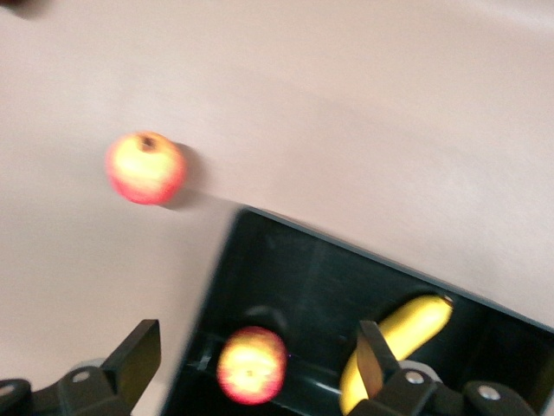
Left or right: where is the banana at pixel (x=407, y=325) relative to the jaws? I'm going with right.
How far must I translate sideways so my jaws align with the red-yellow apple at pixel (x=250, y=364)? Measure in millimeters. 20 millimeters to the left, more or less.
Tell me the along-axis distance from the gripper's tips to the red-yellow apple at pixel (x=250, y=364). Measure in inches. 6.9 inches ahead.
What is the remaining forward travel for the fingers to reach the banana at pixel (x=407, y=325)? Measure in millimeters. About 184 millimeters along the axis.
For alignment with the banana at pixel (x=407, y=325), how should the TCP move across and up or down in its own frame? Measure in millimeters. It's 145 millimeters to the right and 75 millimeters down.
